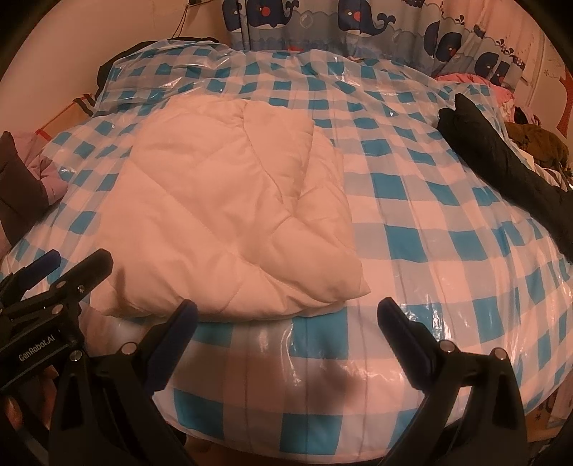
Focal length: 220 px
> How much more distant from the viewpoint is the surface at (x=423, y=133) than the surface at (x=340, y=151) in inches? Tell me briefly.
Close to 3.5 inches.
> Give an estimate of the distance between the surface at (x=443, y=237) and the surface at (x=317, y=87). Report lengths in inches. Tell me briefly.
About 22.8 inches apart.
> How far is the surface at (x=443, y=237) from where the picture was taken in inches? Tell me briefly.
Estimated at 10.4 inches.
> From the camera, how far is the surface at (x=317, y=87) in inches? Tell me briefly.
Its depth is about 22.3 inches.
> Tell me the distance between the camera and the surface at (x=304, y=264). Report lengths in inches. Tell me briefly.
It's about 6.0 inches away.
